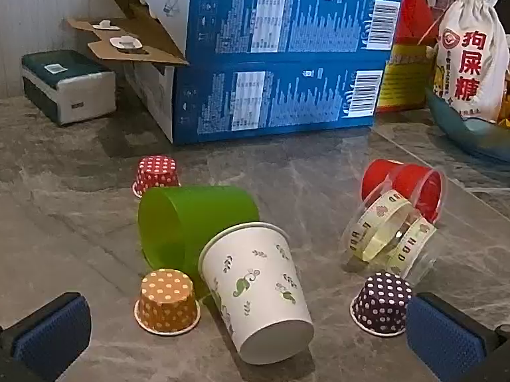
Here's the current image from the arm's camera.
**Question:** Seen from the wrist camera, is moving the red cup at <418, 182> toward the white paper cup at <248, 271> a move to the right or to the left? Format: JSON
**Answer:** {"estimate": "left"}

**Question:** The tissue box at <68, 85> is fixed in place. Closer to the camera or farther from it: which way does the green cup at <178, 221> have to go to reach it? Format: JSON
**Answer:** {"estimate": "farther"}

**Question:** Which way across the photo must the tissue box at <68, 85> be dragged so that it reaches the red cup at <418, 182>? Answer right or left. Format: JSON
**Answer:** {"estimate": "right"}

